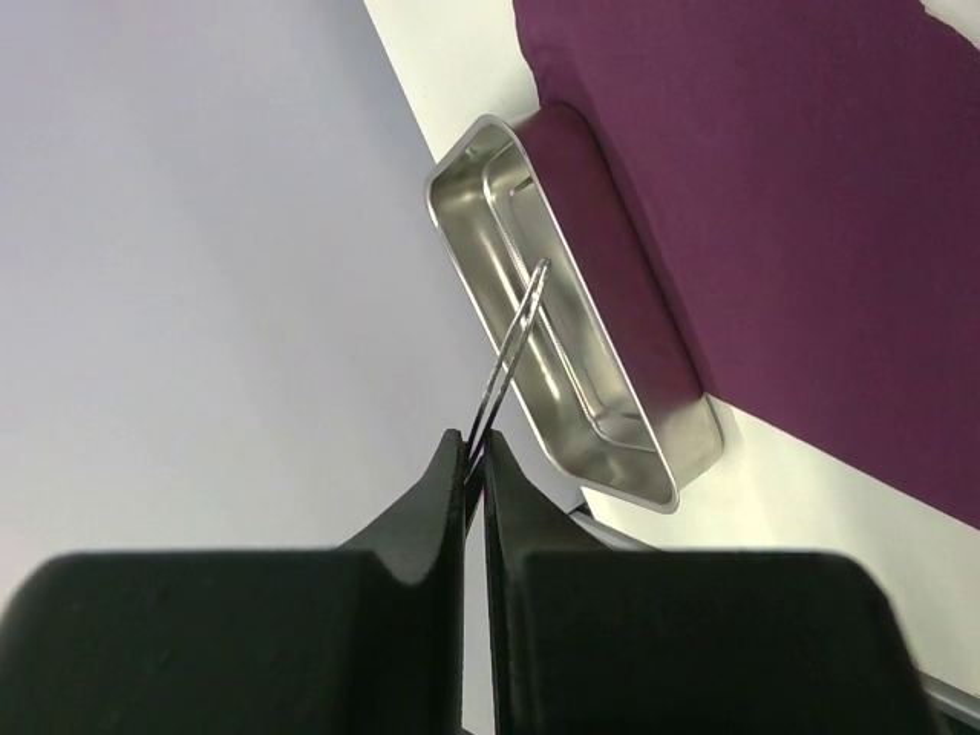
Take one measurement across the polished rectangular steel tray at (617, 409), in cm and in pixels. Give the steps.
Real size ≈ 23.3 cm
Opposite edges: (483, 116), (670, 511)
Size in the image = sqrt((670 - 483)^2 + (511 - 116)^2) = 437 px
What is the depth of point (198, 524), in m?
0.472
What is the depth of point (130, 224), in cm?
44.9
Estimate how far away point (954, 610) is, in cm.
25.2
